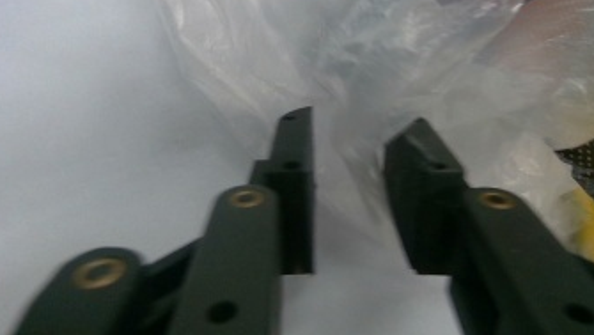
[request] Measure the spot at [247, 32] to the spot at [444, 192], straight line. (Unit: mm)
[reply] Roughly 105 mm in a straight line.
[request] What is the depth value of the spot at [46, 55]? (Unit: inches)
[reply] Depth: 5.3 in.
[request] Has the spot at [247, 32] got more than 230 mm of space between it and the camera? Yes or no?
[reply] No.
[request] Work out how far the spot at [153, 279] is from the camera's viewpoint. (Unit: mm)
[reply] Depth: 68 mm.
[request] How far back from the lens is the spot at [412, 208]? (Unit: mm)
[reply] The camera is 84 mm from the spot at [412, 208].
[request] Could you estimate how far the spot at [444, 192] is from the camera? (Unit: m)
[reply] Around 0.078 m.
